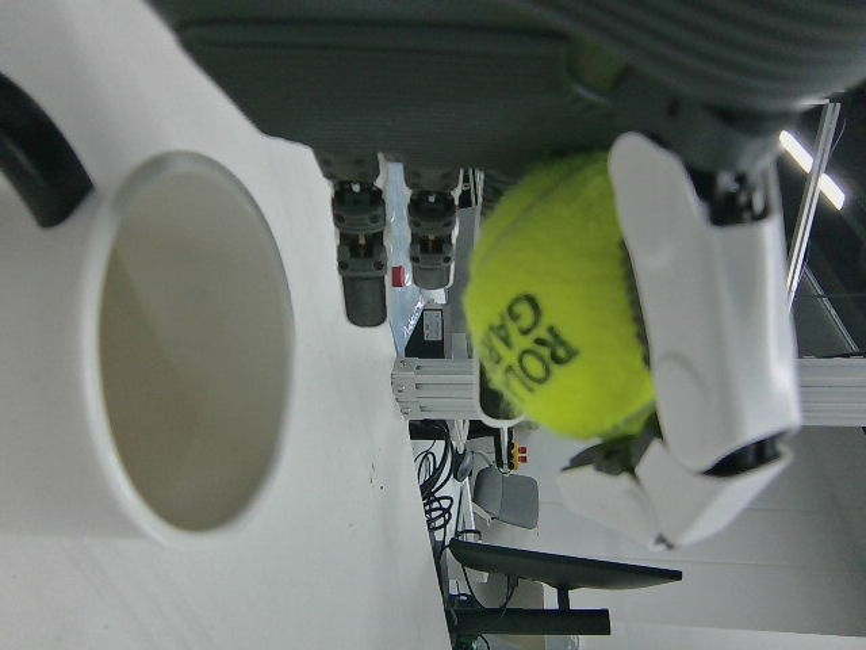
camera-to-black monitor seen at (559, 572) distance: 92.5 cm.
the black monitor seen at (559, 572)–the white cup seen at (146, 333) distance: 85.5 cm.
